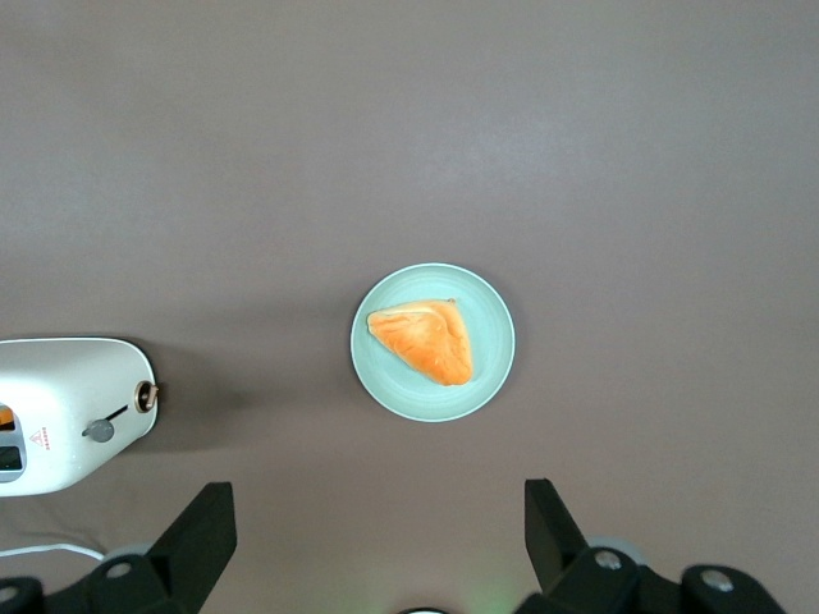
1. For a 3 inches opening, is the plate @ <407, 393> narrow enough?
Nope
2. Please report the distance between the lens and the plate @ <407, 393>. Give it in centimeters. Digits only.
62.6
